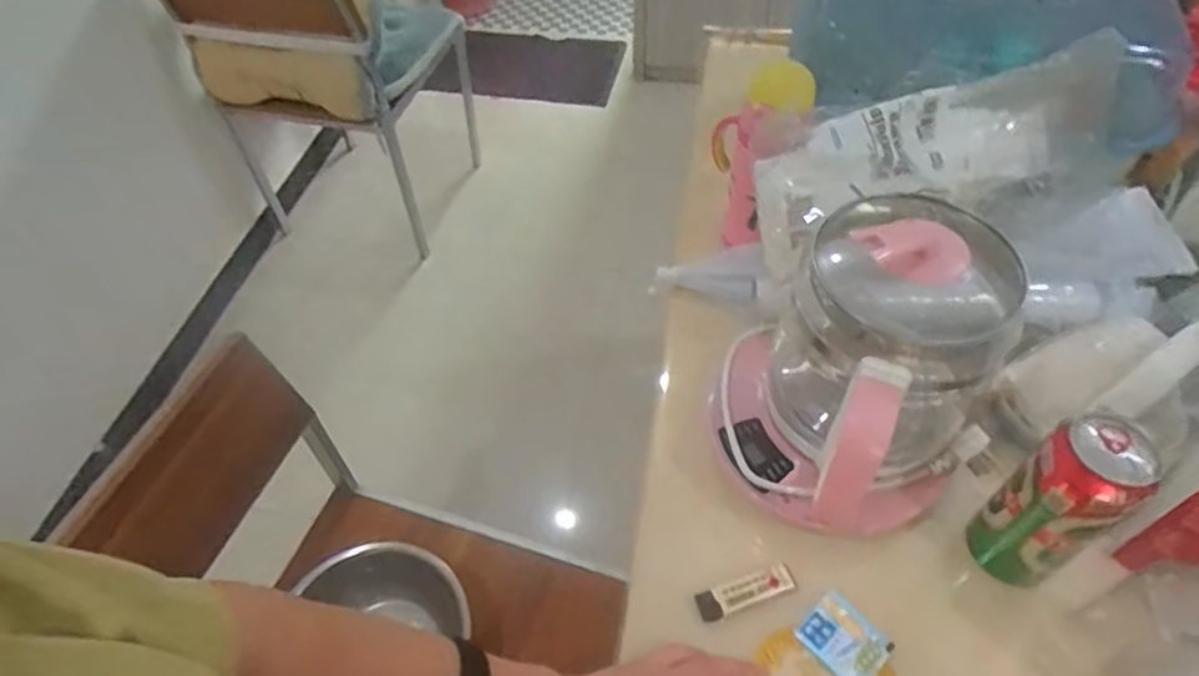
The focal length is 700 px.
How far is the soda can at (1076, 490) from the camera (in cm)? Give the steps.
Endpoints: (978, 565), (1142, 431)
Real span ≈ 15.2 cm
Apparent span = sqrt((1142 - 978)^2 + (565 - 431)^2) = 212 px
Depth = focal length * real span / apparent span = 700 * 15.2 / 212 = 50.2 cm
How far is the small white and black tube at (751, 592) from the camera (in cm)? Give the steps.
Endpoints: (698, 610), (792, 574)
Real span ≈ 7.9 cm
Apparent span = sqrt((792 - 698)^2 + (610 - 574)^2) = 101 px
Depth = focal length * real span / apparent span = 700 * 7.9 / 101 = 54.8 cm
